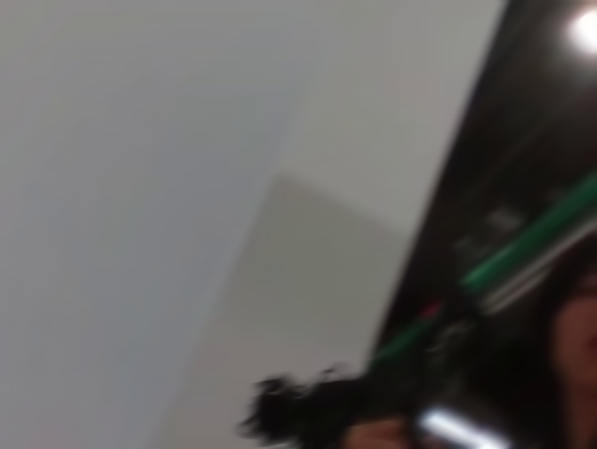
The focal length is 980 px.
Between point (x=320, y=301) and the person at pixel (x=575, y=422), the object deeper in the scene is point (x=320, y=301).
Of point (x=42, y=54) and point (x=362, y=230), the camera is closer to point (x=42, y=54).
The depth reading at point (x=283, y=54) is 89.6cm.
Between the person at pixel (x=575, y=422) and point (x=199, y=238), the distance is 56.5cm.
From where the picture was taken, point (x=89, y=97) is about 81.0cm away.
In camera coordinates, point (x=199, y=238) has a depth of 81.3cm.
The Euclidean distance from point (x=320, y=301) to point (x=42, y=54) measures 91.9cm.
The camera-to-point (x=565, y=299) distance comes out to 117.5cm.
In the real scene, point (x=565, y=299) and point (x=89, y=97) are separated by 63.8cm, point to point.
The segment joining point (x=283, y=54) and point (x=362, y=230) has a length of 85.9cm.
